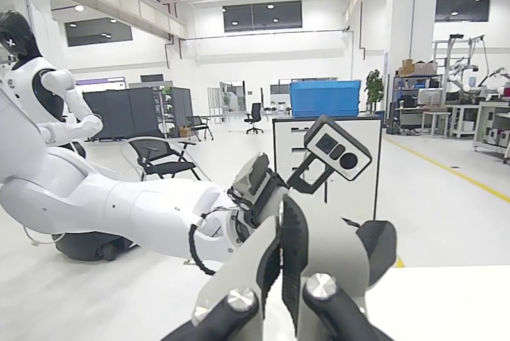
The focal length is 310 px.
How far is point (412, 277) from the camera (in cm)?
58.0
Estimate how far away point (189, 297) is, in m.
1.794
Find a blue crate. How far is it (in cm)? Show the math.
Location: (311, 99)
Endpoints: (291, 99), (359, 97)
Size in the image = sqrt((359 - 291)**2 + (99 - 97)**2) = 68 px
True size ~ 44.8 cm
Distance = focal length * true size / size in the image = 310 * 44.8 / 68 = 204.2 cm
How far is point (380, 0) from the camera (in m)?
6.050
